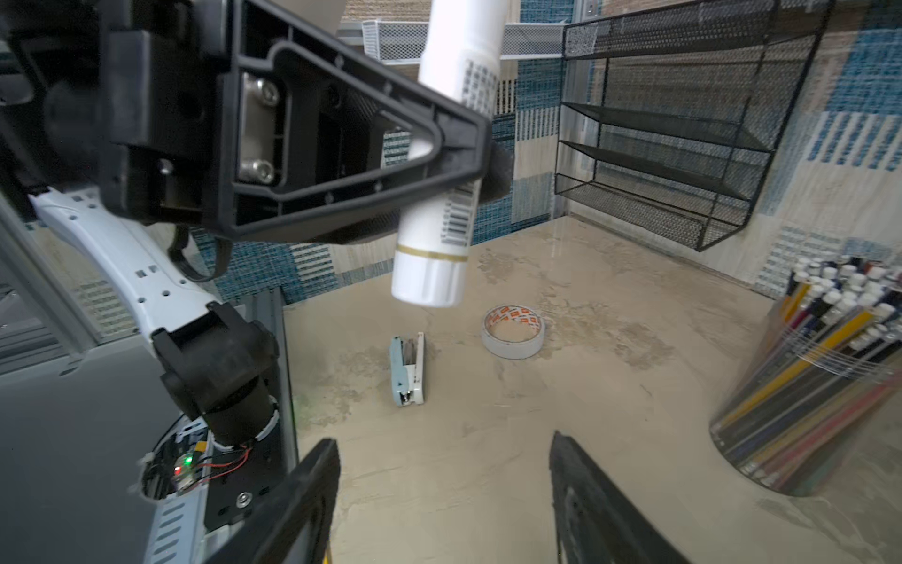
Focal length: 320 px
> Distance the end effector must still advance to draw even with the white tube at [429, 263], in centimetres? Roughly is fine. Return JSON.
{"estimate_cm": 3}
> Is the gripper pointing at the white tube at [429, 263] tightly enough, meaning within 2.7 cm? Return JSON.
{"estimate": false}
